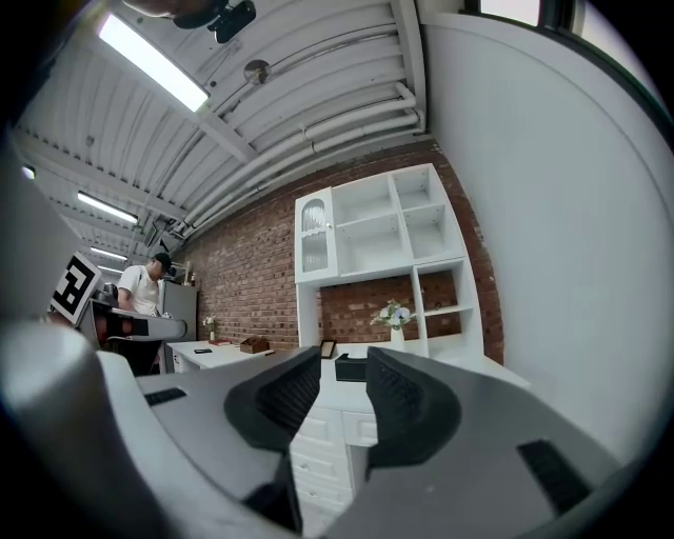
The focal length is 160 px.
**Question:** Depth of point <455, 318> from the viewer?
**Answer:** Looks like 865 millimeters.

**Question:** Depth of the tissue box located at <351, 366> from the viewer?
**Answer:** Looks like 603 millimeters.

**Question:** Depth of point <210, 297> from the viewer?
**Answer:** Looks like 1808 millimeters.

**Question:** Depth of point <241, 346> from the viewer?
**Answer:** Looks like 1192 millimeters.

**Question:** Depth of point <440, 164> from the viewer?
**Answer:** Looks like 1102 millimeters.

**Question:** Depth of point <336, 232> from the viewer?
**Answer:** Looks like 974 millimeters.

